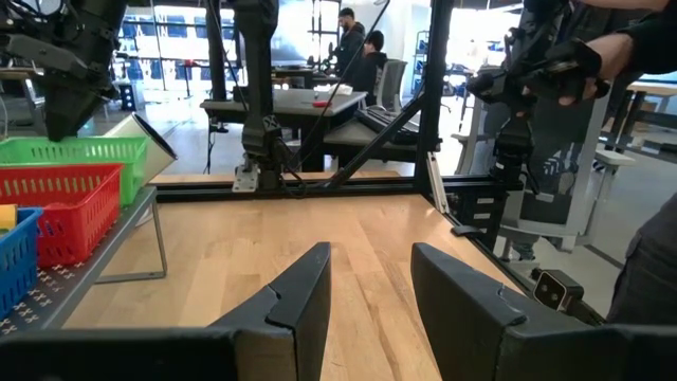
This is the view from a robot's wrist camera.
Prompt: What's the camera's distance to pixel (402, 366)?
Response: 14.4 inches.

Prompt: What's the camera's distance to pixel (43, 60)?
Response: 14.0 inches.

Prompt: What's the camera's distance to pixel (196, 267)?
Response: 20.5 inches.

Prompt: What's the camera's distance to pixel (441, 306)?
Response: 3.2 inches.

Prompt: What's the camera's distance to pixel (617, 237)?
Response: 94.9 inches.

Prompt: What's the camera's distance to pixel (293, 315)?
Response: 2.4 inches.

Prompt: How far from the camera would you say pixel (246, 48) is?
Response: 25.9 inches.

